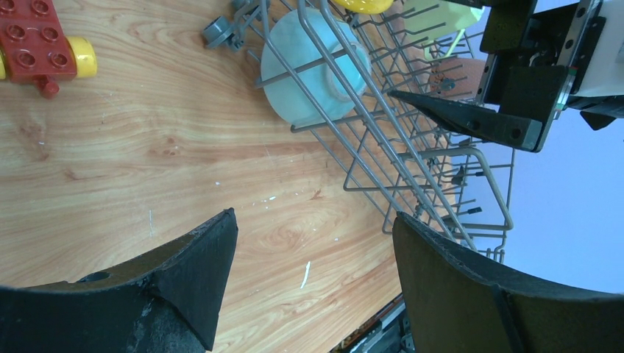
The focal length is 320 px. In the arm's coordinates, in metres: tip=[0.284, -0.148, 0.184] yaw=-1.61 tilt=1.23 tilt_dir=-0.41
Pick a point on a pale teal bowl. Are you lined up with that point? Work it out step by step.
Pale teal bowl: at (291, 104)
Going straight down, the gripper lands at: (165, 222)
Error right in the picture ≈ 0.085 m
Error up in the picture ≈ 0.115 m
Picture right, in the arm's axes = (cos(yaw), sin(yaw)) = (cos(-1.61), sin(-1.61)) = (-0.039, -0.999)
Picture up, in the arm's axes = (-sin(yaw), cos(yaw)) = (0.999, -0.039)
Move = error right × picture right + error up × picture up = 0.085 × (-0.039, -0.999) + 0.115 × (0.999, -0.039) = (0.112, -0.089) m
New position = tip + move = (0.284, -0.148) + (0.112, -0.089) = (0.396, -0.237) m
Length of the move = √(0.112² + (-0.089)²) = 0.143 m
Lined up (within 0.02 m)? 0.143 ≥ 0.02, so no
